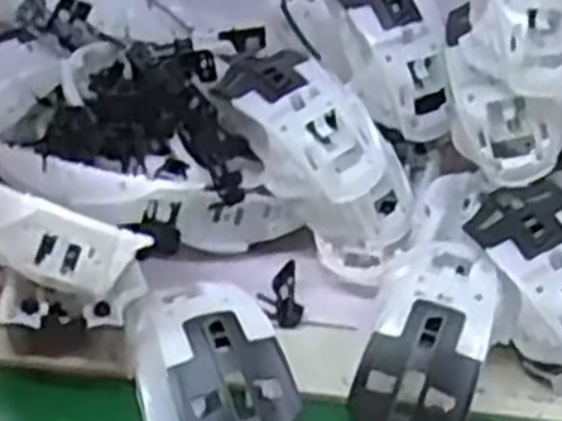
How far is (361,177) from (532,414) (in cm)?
14.7

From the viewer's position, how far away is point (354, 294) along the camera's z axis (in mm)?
502

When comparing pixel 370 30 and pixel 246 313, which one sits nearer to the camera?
pixel 246 313

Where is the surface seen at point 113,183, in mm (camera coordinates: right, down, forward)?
(-74, -12, 430)

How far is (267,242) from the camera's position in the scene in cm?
52.6

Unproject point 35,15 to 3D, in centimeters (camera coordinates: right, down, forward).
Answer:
(-13.3, -10.6, 53.4)

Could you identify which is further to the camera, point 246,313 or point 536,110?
point 536,110

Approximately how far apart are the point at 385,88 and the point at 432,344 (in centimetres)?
16.4

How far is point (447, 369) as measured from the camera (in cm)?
41.9

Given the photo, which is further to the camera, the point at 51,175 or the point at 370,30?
the point at 370,30

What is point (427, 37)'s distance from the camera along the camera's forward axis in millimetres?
527

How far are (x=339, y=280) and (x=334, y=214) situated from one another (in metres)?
0.036

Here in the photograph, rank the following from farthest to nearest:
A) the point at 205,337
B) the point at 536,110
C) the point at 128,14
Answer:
the point at 128,14
the point at 536,110
the point at 205,337

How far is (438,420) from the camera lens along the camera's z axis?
16.48 inches

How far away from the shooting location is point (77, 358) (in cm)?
45.4

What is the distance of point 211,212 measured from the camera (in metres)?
0.511

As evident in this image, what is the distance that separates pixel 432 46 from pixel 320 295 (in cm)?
15.3

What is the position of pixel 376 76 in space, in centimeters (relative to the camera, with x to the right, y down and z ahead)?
(5.3, -7.4, 52.5)

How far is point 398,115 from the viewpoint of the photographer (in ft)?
1.724

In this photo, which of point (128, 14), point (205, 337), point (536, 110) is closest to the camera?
point (205, 337)

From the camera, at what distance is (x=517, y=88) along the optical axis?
1.569ft

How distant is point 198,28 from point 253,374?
30.9 centimetres

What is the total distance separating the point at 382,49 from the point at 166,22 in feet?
0.480
